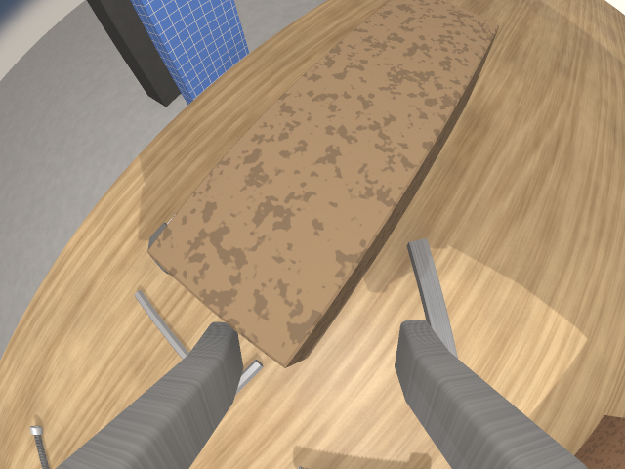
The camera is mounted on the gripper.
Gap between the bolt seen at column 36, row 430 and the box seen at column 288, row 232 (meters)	0.16 m
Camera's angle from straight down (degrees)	20°
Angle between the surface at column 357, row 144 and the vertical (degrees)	90°
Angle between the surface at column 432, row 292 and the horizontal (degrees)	0°
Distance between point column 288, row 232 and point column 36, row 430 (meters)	0.21 m
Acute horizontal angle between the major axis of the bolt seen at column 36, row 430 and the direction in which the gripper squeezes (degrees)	78°
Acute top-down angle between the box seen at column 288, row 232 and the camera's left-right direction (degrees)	55°
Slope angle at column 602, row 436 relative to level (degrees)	90°
